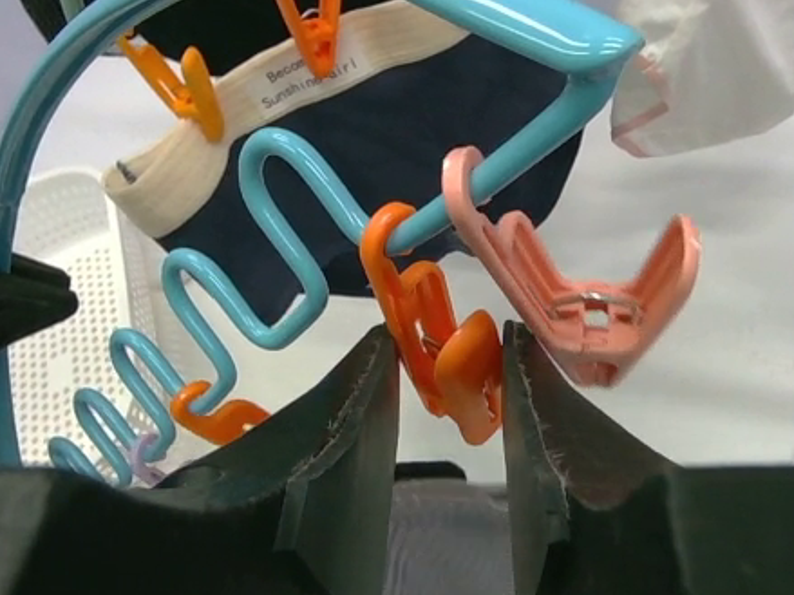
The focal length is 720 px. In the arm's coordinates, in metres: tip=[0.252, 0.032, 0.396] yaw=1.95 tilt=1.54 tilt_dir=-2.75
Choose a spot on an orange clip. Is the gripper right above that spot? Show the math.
Orange clip: pixel (438, 333)
Spot straight below the gripper: (452, 339)
Gap right in the image ≈ -0.001 m
Gap up in the image ≈ -0.004 m
Image right, in the arm's axes = (cos(yaw), sin(yaw)) = (cos(1.95), sin(1.95)) = (-0.370, 0.929)
Image up, in the arm's axes = (-sin(yaw), cos(yaw)) = (-0.929, -0.370)
Move = gap right × image right + gap up × image up = -0.001 × (-0.370, 0.929) + (-0.004) × (-0.929, -0.370) = (0.004, 0.001) m
New position = tip + move = (0.252, 0.032) + (0.004, 0.001) = (0.256, 0.033) m
Length of the move = √(0.004² + 0.001²) = 0.004 m
Lined up (within 0.02 m)? 0.004 < 0.02, so yes
